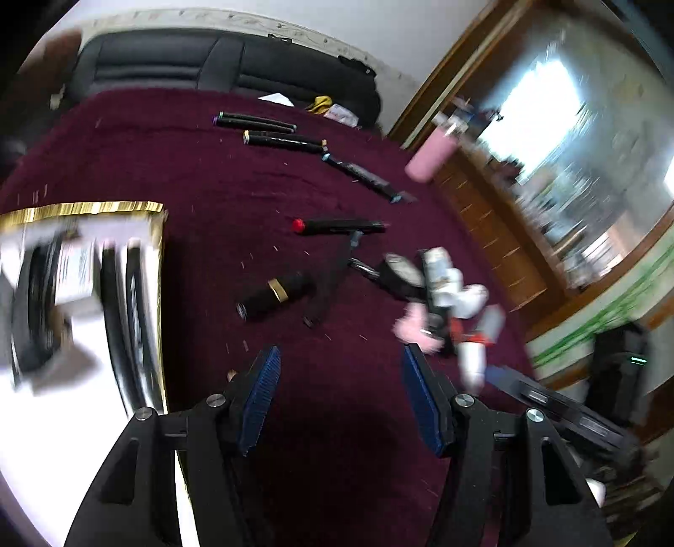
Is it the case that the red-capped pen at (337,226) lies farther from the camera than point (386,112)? no
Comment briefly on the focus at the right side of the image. Blurry, with visible smearing
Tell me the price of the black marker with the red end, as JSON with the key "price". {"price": "can't tell from the photo"}
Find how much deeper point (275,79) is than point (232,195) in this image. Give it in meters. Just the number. 0.715
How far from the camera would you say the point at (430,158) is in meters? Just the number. 0.520
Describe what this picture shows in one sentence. A pair of gripper jaws with blue inner pads is held over a dark maroon cloth scattered with black markers and other small items, with a gold-edged white tray on the left and a black padded seat behind.
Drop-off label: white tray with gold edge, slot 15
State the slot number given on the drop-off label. Slot 15
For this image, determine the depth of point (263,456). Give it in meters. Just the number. 0.146
